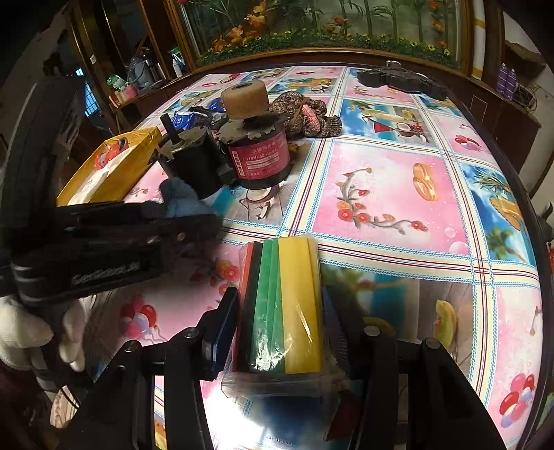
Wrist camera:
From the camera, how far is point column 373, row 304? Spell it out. twelve centimetres
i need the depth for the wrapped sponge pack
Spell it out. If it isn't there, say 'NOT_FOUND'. ten centimetres
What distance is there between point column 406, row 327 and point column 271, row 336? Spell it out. eight centimetres
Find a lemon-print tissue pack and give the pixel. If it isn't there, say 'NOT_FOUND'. NOT_FOUND
